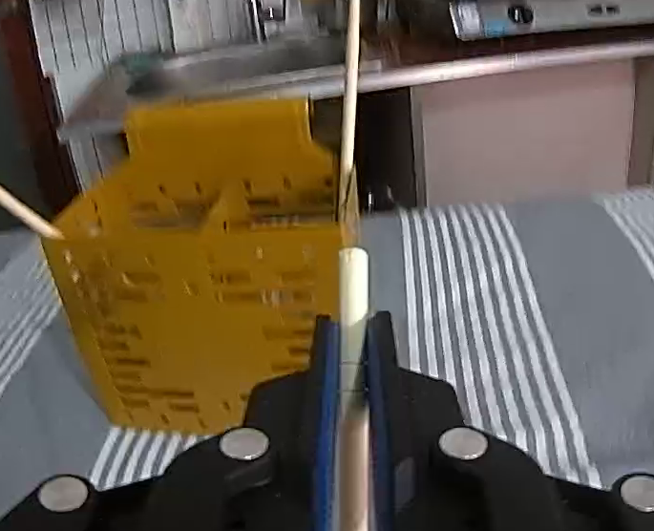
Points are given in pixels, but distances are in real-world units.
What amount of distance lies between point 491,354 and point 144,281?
205 millimetres

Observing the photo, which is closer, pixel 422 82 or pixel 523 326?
pixel 523 326

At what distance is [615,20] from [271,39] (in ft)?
2.574

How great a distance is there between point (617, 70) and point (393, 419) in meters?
1.260

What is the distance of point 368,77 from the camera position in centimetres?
94.6

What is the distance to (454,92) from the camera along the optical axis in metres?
1.029

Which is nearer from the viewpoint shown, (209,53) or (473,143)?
(473,143)

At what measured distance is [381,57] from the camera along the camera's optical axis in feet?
3.413

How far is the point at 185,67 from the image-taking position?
3.914 ft

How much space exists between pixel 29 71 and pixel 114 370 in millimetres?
1354

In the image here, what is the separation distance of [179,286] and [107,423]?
12.4 cm

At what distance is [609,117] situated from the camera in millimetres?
1159

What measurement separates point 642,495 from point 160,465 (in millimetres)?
280

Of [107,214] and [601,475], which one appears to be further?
[107,214]

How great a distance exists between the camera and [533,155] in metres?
1.156

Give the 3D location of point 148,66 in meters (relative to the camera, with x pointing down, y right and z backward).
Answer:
(-0.438, -0.408, -1.232)

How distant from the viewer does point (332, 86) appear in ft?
3.068

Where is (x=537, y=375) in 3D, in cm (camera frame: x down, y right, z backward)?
(6.7, 12.1, -32.4)

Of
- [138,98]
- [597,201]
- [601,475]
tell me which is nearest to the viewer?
[601,475]

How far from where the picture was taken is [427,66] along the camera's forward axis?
954 mm

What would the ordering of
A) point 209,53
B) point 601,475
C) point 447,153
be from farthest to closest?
point 209,53
point 447,153
point 601,475

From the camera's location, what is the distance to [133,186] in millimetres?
324

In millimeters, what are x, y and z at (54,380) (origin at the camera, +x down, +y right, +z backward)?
(82, -181, -361)
